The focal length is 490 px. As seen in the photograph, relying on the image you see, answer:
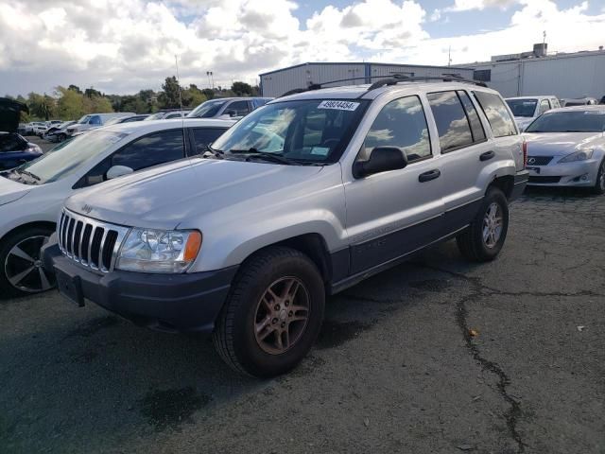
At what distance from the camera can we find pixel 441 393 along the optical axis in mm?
2939

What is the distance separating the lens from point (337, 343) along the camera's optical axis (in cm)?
361

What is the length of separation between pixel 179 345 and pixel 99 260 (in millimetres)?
1012

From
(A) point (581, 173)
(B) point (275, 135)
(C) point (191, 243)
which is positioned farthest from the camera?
(A) point (581, 173)

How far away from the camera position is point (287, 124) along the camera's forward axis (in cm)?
405

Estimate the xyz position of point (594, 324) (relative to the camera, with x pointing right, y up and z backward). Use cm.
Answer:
(223, -75, -375)

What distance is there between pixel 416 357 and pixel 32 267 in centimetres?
360

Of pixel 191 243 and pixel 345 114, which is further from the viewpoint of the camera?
pixel 345 114

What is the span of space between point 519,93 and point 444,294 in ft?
117

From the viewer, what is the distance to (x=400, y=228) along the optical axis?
153 inches

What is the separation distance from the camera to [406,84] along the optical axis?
4.27 m

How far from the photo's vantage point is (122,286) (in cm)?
271

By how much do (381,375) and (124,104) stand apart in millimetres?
69062

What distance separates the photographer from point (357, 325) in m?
3.88

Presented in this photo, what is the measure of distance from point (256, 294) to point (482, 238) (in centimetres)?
301

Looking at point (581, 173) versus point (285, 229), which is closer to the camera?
point (285, 229)

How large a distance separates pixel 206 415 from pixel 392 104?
8.77 ft

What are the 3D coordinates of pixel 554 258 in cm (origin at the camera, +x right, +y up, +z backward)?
(273, -34, -530)

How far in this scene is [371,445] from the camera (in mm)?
2533

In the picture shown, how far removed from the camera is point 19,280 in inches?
180

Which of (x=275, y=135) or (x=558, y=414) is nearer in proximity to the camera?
(x=558, y=414)

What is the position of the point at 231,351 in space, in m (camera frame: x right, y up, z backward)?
(-0.42, -0.73, -2.89)

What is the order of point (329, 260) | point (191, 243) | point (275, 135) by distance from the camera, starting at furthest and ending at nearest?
point (275, 135), point (329, 260), point (191, 243)
